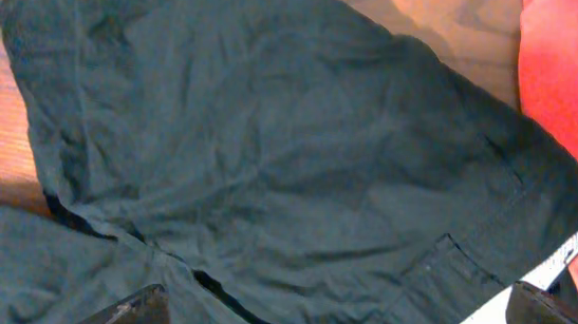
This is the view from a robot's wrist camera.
Judging by the photo, are the gripper fingertips left of the cloth at (x=564, y=21) or right of it? left
relative to the cloth at (x=564, y=21), is the dark fabric at (x=266, y=143) left or right in the picture? left
To steer the gripper toward the cloth at (x=564, y=21), which vertical direction in the image is correct? up
Compared to the dark fabric at (x=266, y=143), is the cloth at (x=564, y=21) down or up on screen? up
